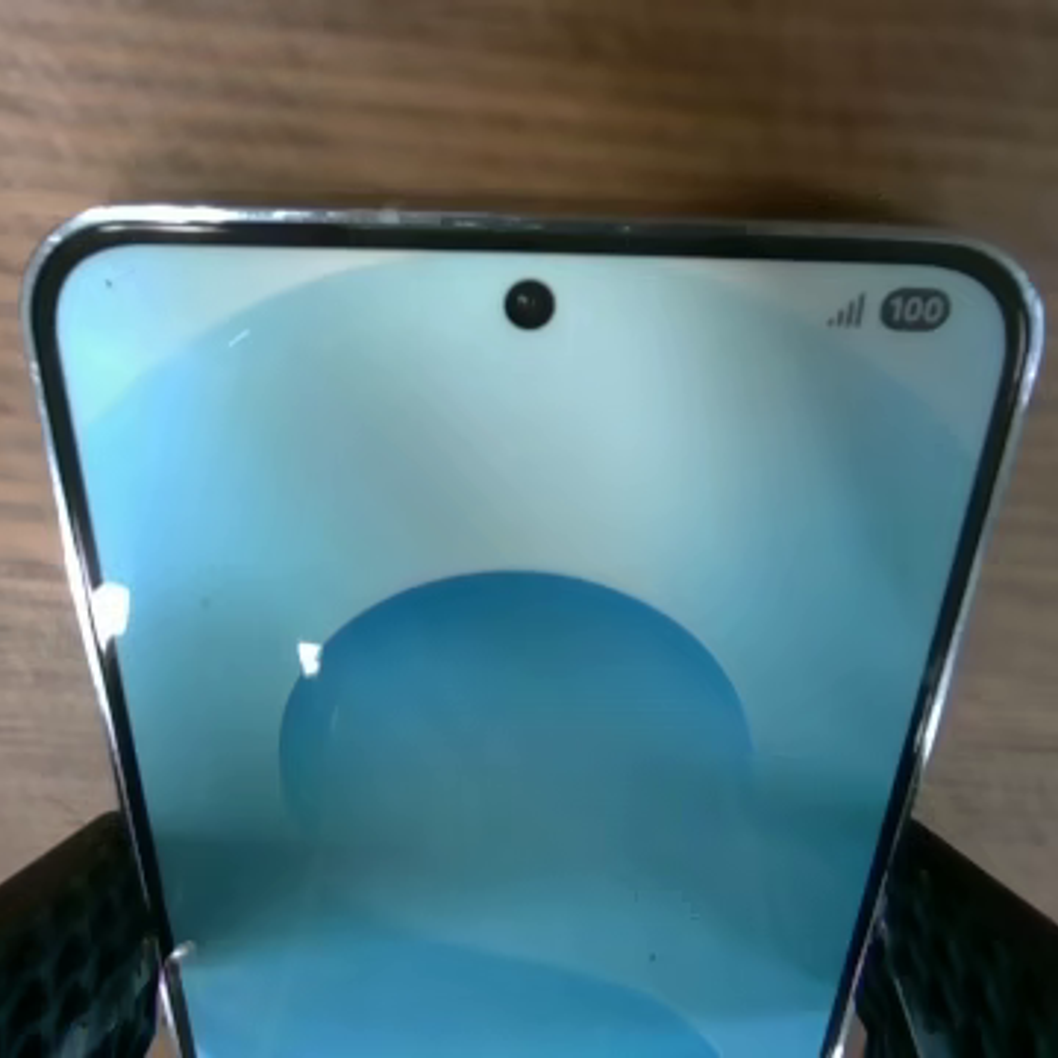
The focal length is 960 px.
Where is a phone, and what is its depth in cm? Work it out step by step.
Pixel: (527, 486)
Opposite edges: (83, 631), (959, 631)
Apparent size = 959 − 83 = 876 px
Physical size ≈ 7.0 cm
Depth = focal length × physical size ÷ apparent size = 960 × 7.0 ÷ 876 = 7.7 cm
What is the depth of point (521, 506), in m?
0.072
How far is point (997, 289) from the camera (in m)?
0.064
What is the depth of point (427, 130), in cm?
6.7
